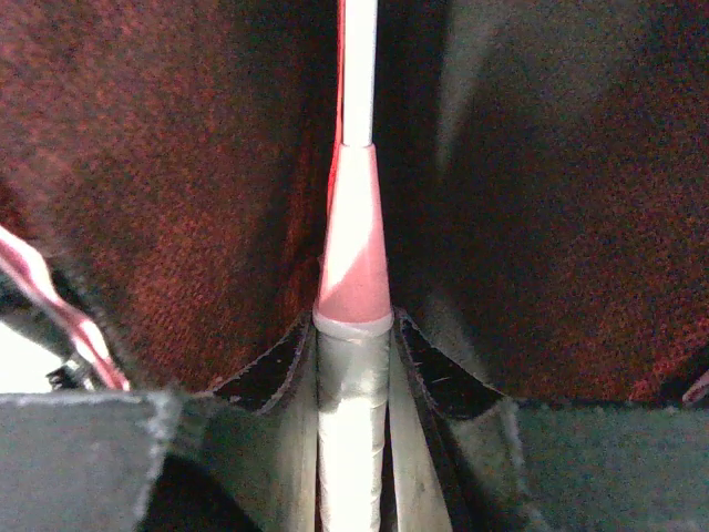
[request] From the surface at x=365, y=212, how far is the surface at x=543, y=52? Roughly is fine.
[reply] 0.06 m
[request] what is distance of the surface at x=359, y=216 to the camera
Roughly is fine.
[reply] 0.10 m
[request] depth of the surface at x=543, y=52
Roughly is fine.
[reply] 0.10 m
